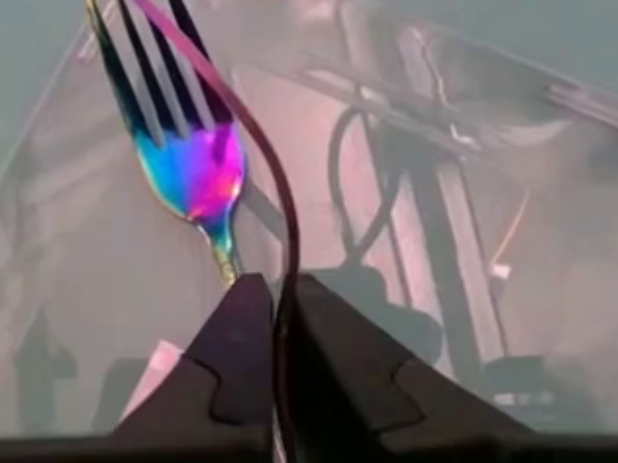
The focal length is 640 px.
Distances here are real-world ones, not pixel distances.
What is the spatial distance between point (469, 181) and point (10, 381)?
11.7 centimetres

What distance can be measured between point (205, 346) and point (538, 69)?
0.115m

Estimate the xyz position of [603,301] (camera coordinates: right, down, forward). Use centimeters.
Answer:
(6.2, 1.5, 14.8)

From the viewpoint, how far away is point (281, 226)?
0.150 metres

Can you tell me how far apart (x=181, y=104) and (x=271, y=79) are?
2.4 centimetres

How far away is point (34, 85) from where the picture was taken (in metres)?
0.157

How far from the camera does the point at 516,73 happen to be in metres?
0.156

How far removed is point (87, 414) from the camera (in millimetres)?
143

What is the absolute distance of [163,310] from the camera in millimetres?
147

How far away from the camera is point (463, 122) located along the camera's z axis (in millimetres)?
154

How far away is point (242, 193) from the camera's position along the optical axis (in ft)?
0.496

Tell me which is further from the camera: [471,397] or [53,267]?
[53,267]

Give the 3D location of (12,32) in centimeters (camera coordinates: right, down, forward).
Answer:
(-7.9, -5.3, 15.9)

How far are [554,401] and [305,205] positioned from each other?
67 millimetres

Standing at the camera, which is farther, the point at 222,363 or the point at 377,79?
the point at 377,79

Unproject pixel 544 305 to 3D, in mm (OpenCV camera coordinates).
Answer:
(50, 16, 148)

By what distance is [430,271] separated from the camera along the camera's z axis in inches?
5.85

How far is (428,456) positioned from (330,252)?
0.316 ft

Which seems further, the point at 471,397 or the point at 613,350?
the point at 613,350

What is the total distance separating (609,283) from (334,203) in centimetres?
6.1

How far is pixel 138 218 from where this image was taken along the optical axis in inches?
5.93
